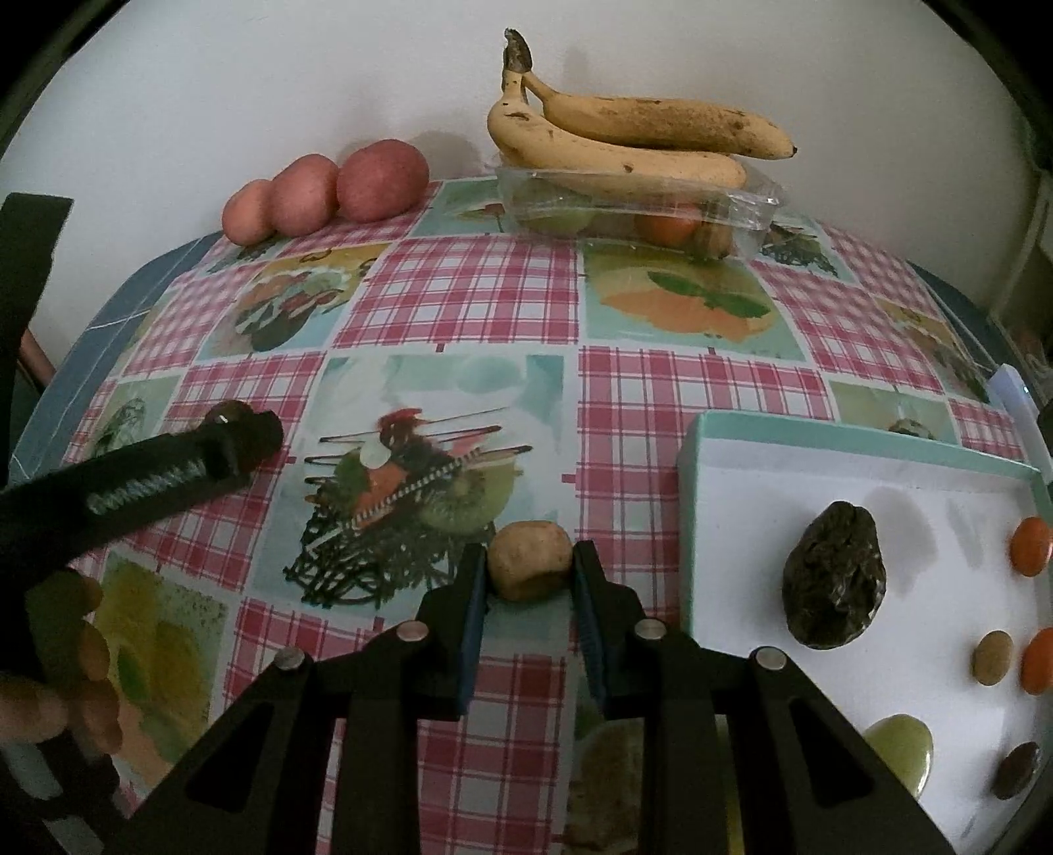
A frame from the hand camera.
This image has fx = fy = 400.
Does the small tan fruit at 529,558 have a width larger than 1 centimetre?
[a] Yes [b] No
a
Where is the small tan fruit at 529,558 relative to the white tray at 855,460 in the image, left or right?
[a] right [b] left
b
